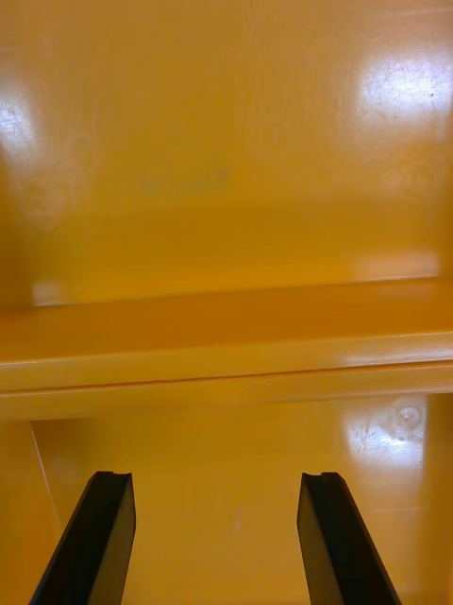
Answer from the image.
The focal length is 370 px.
I'd like to know the distance between the surface at column 230, row 15 and the surface at column 360, row 73.
Answer: approx 70 millimetres
In this picture, how far from the camera is the surface at column 227, row 256?
Answer: I'd estimate 215 millimetres.
Has the surface at column 230, row 15 got more than 300 millimetres of space between it and the camera?
Answer: no
